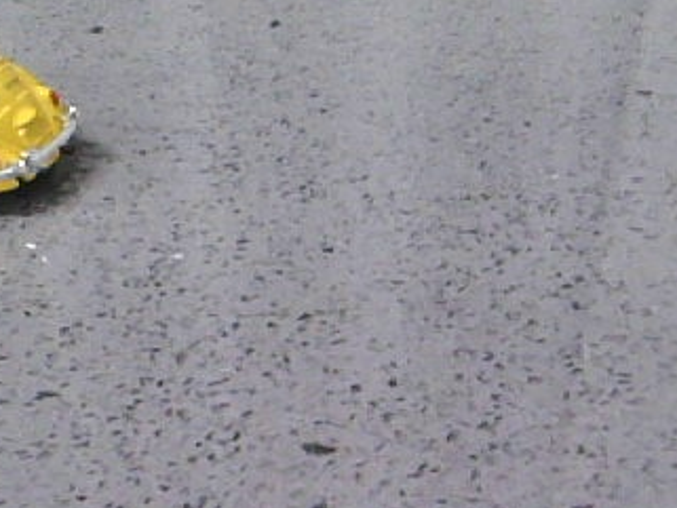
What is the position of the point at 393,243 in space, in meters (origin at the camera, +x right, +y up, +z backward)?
(0.013, 0.002, -0.245)

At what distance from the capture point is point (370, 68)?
12.94 inches

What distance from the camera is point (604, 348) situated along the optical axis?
0.697 feet

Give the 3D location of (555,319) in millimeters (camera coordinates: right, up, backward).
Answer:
(47, -14, -221)

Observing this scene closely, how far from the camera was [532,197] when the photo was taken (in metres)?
0.263

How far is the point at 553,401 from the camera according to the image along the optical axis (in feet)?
0.652

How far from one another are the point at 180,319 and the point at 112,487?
4.9 cm

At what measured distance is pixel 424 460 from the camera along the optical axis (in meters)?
0.185

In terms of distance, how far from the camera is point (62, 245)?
0.803 ft

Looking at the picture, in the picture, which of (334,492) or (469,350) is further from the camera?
(469,350)

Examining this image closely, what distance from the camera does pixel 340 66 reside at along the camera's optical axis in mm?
330

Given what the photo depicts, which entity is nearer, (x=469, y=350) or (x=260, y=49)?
(x=469, y=350)

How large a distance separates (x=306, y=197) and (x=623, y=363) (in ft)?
0.306

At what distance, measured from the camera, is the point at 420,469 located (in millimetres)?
184

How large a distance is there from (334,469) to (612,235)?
0.335 ft

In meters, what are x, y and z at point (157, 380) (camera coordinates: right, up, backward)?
(-0.036, -0.025, -0.204)

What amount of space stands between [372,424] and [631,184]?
0.114 metres

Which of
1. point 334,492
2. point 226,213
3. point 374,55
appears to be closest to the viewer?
point 334,492

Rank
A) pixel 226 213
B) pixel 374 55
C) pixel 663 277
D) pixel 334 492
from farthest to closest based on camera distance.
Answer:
pixel 374 55, pixel 226 213, pixel 663 277, pixel 334 492

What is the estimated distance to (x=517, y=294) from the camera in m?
0.228

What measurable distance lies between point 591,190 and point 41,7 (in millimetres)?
211

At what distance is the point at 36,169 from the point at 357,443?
116 millimetres
